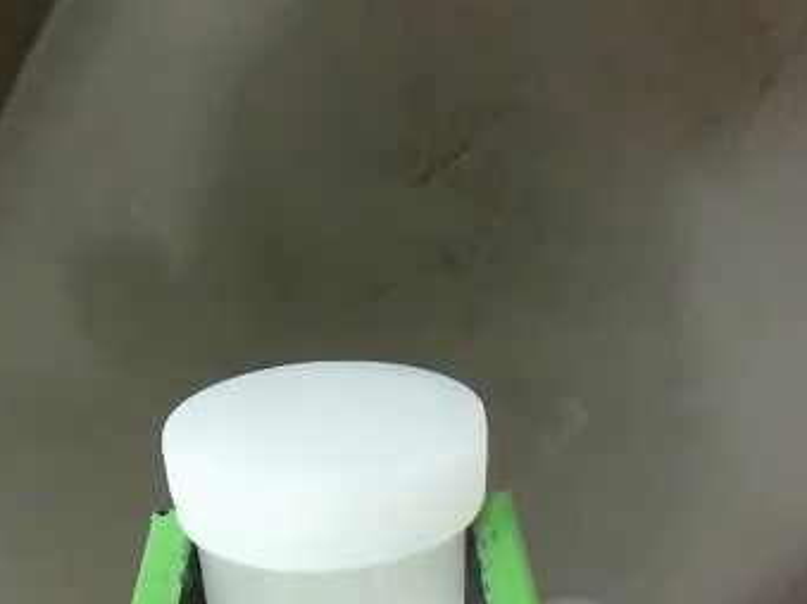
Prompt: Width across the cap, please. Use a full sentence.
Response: A grasp on the cap requires a jaw opening of about 5.0 centimeters.

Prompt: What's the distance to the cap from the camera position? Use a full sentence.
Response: In camera coordinates, the cap has a depth of 12.5 centimeters.

